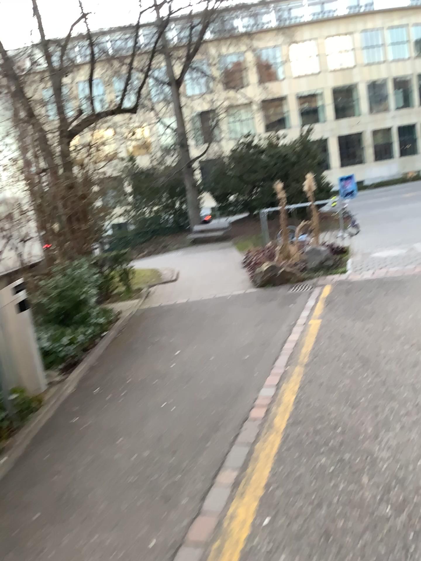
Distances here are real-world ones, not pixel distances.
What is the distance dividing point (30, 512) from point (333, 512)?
1.60 metres

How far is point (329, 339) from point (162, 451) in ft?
7.50

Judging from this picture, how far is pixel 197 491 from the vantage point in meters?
2.53

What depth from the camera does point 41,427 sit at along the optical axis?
3.60 meters

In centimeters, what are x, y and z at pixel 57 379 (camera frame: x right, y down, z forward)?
(-146, 100, 444)

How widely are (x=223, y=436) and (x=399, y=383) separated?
4.47 ft

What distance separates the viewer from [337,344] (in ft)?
14.7

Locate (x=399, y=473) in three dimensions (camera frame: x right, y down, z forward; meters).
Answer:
(0.96, 1.01, 2.36)

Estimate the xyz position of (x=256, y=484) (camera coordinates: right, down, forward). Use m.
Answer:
(0.25, 1.13, 2.49)

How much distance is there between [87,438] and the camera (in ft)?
10.9

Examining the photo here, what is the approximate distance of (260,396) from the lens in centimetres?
361

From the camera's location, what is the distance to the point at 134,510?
242 cm

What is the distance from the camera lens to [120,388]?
14.0 ft

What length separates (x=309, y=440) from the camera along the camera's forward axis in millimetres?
2848

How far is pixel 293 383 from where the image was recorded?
375 cm

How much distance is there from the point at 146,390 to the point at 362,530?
242cm
